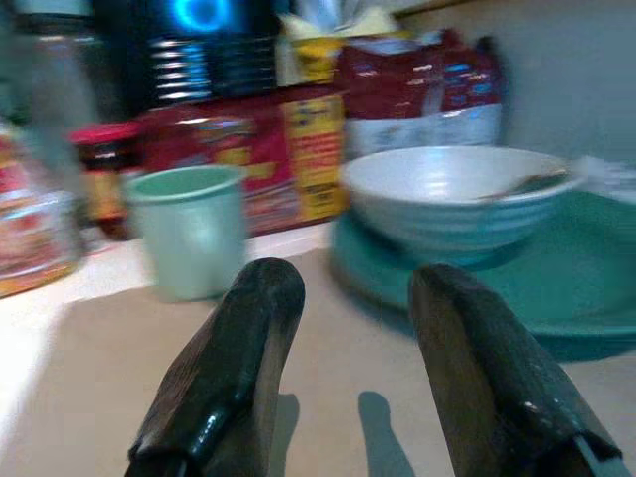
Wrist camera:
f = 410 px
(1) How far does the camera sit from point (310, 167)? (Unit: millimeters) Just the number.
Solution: 377
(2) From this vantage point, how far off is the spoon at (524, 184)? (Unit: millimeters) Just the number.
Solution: 311
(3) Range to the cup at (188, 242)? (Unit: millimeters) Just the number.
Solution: 262
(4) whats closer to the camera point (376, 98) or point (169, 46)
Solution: point (376, 98)
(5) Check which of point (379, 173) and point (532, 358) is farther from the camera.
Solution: point (379, 173)
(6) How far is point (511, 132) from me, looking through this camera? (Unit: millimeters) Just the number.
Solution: 415
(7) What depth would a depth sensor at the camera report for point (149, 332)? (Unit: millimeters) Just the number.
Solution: 253
